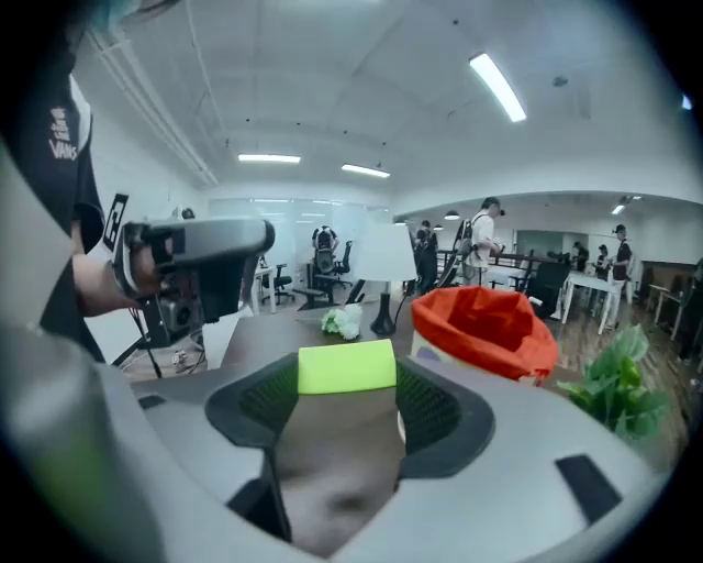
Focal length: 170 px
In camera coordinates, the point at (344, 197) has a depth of 4.568 m.
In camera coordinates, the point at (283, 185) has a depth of 3.953 m.
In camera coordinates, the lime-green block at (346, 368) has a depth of 0.093 m.
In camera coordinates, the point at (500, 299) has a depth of 0.210 m.
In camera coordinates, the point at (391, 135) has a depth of 3.102 m.
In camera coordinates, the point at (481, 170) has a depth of 2.578 m.
